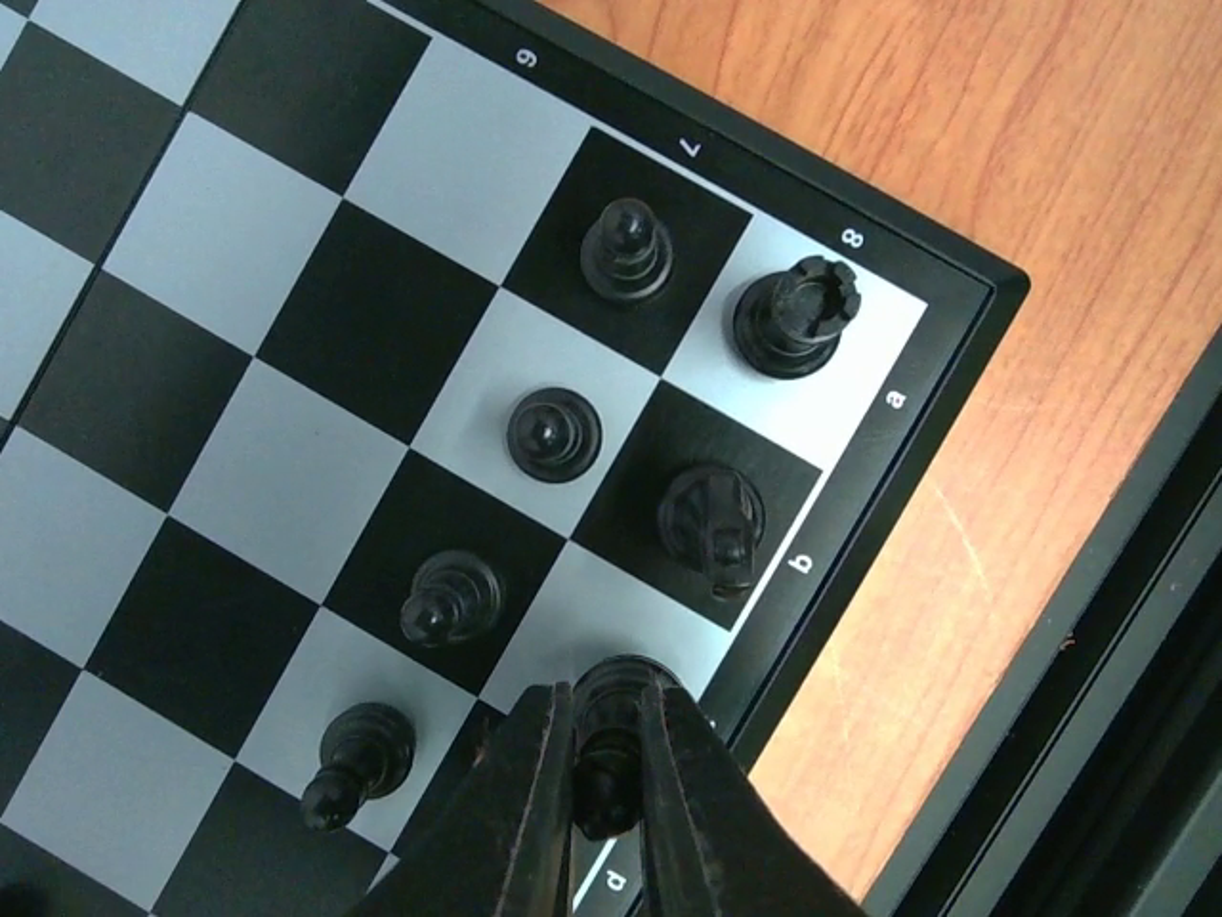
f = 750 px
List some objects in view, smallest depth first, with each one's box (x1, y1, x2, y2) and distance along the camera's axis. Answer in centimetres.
- black chess pawn: [573, 655, 680, 842]; 8.6 cm
- black chess pawn: [733, 256, 861, 380]; 10.1 cm
- black chess pawn: [657, 464, 766, 600]; 10.4 cm
- black chess pawn: [580, 199, 674, 306]; 10.7 cm
- black chess pawn: [399, 550, 504, 648]; 11.1 cm
- black chess pawn: [506, 388, 601, 483]; 11.3 cm
- black chess pawn: [300, 703, 416, 831]; 11.8 cm
- chessboard: [0, 0, 1027, 917]; 12.8 cm

